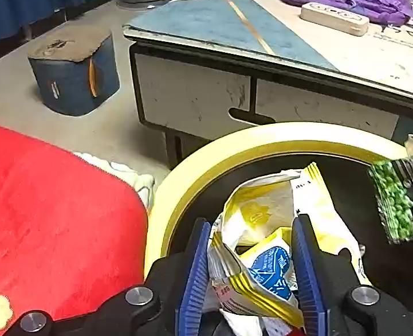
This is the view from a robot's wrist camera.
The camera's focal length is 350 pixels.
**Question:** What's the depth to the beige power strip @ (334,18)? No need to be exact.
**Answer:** 706 mm

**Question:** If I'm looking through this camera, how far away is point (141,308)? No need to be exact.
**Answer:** 76 mm

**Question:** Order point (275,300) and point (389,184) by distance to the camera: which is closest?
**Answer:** point (275,300)

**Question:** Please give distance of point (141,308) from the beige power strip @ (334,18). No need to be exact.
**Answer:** 789 mm

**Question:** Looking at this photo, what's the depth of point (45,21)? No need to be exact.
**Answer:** 1871 mm

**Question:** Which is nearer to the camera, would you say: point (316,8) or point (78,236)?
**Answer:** point (78,236)

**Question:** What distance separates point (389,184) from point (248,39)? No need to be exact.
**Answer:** 558 mm

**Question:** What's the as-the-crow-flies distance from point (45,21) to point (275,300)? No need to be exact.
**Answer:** 2228 mm

